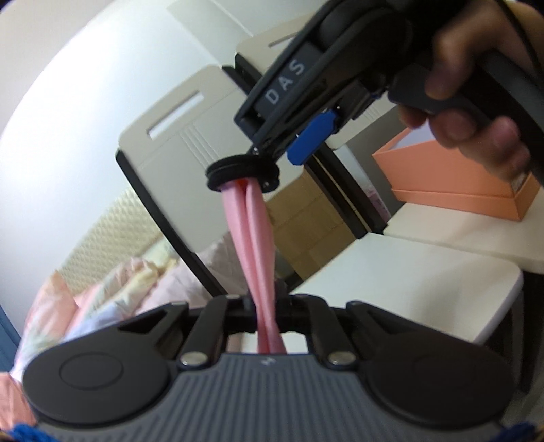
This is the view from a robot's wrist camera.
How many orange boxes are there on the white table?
One orange box
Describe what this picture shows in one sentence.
A strip of pink material stretches between the black gripper at the bottom and a black tool held by a person's hand, with white tables, an orange box and piled fabric behind.
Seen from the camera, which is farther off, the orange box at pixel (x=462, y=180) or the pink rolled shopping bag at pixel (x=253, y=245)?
Between the orange box at pixel (x=462, y=180) and the pink rolled shopping bag at pixel (x=253, y=245), the more distant from the lens is the orange box.
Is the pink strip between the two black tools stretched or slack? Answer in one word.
Stretched
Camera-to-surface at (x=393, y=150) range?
Judging by eye, the surface at (x=393, y=150) is 398 millimeters from the camera.
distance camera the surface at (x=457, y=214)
The camera depth at the surface at (x=457, y=214) is 309 millimeters.
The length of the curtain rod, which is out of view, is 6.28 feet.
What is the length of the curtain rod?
6.28 feet
